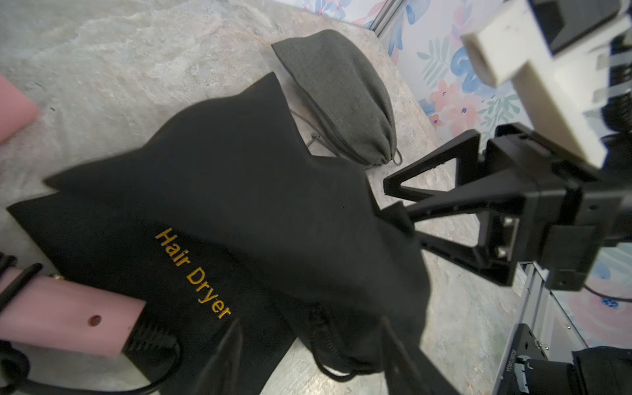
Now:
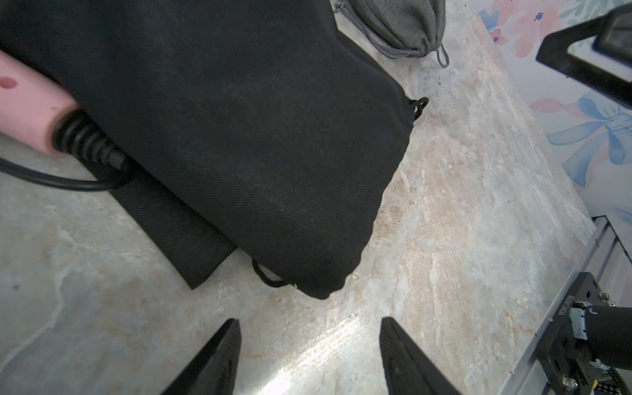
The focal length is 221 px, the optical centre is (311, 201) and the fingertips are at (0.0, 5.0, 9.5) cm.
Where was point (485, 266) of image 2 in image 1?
[447, 343]
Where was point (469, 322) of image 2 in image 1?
out of view
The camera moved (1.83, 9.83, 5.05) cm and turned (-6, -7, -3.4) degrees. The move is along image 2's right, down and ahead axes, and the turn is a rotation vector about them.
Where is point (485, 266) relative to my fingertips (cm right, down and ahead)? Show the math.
In image 1: (447, 343)
Lens distortion: small, but non-square pixels can throw off triangulation
Depth ≈ 25.5 cm
Right of the camera ≈ 20.2 cm
Down from the camera ≈ 7.1 cm
From the fingertips = (right, down, depth) − fingertips = (20.2, 7.1, 25.5) − (0.0, 5.0, 9.5) = (20.2, 2.1, 16.0) cm
Is that point where the fingertips would close? no
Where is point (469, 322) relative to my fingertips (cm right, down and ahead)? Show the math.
In image 1: out of view, so can't triangulate
Depth ≈ 22.1 cm
Right of the camera ≈ 15.8 cm
Down from the camera ≈ 11.4 cm
From the fingertips = (right, down, depth) − fingertips = (15.8, 11.4, 22.1) − (0.0, 5.0, 9.5) = (15.8, 6.4, 12.6) cm
Is that point where the fingertips would close? no
